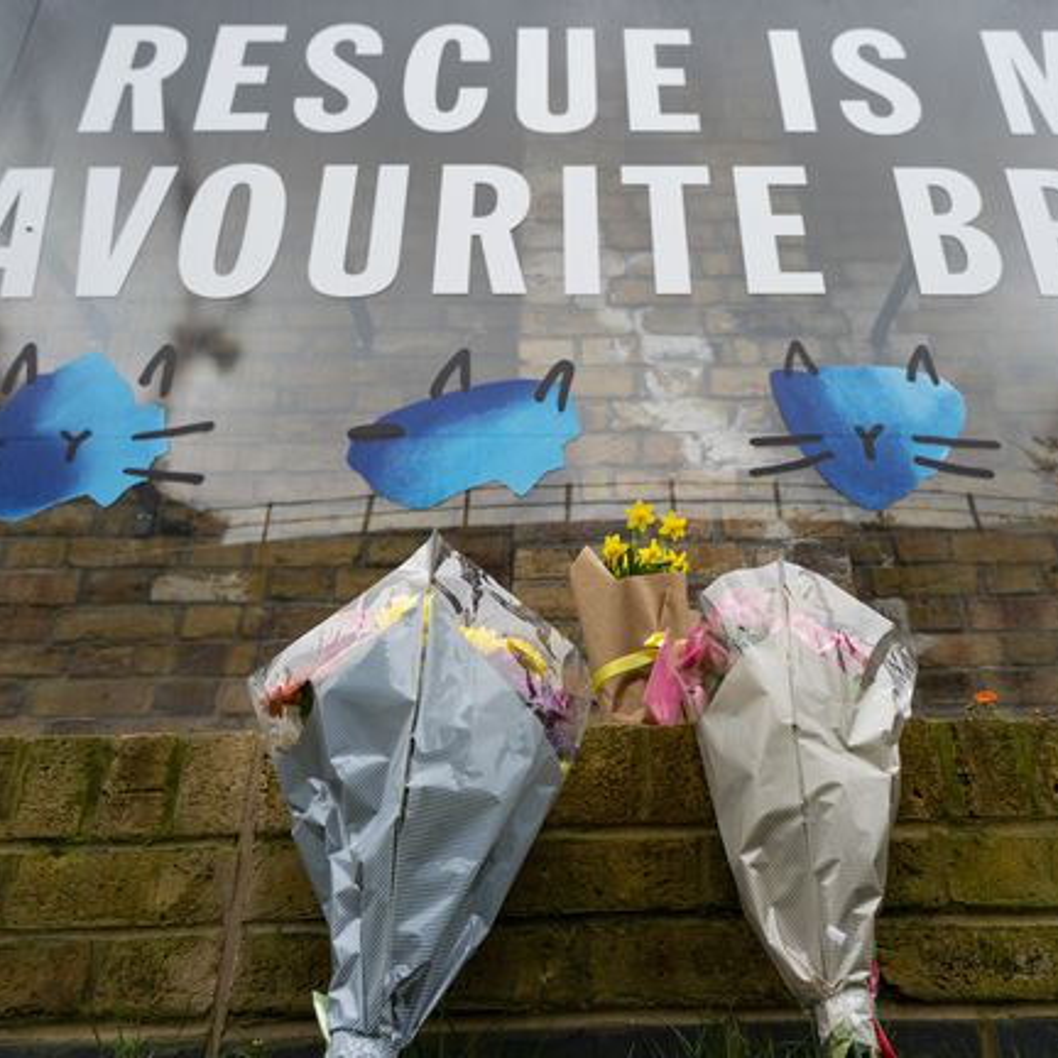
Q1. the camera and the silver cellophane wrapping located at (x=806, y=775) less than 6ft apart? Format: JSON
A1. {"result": true}

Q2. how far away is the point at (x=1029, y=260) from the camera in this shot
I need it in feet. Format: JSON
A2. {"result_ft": 6.9}

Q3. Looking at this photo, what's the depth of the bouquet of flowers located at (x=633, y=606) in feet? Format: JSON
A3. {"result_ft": 5.0}

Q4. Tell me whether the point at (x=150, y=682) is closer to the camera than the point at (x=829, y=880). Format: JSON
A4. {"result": false}

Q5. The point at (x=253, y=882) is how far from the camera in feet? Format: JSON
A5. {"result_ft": 4.3}

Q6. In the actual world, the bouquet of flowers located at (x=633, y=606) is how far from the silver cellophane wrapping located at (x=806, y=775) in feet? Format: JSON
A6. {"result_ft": 1.3}

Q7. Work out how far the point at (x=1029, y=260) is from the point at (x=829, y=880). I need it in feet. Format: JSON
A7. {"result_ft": 4.2}

